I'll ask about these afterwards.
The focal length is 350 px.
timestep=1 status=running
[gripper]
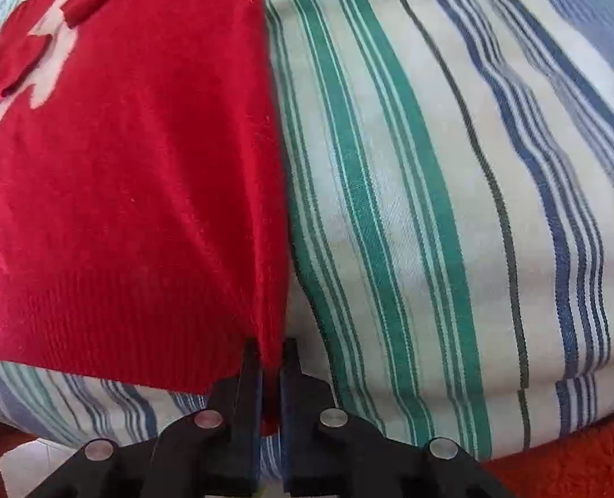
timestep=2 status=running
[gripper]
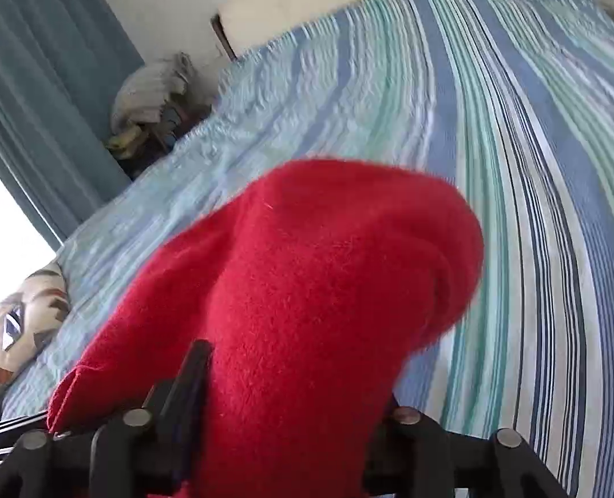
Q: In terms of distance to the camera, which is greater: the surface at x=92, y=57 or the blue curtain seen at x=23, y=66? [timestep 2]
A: The surface at x=92, y=57 is further.
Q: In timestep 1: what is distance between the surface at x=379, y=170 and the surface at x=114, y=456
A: Looks like 0.099m.
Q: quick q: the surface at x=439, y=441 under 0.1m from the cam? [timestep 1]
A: Yes.
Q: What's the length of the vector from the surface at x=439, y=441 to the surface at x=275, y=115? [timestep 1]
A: My estimate is 0.106m.
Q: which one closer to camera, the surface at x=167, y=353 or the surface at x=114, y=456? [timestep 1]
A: The nearer one is the surface at x=114, y=456.
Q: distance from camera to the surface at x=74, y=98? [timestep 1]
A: The camera is 0.139m from the surface at x=74, y=98.
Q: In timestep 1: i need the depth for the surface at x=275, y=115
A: Estimated at 0.111m.
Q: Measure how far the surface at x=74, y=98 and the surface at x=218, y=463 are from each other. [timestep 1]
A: Close to 0.176m.
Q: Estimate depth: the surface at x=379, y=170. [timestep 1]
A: I'd say 0.098m.
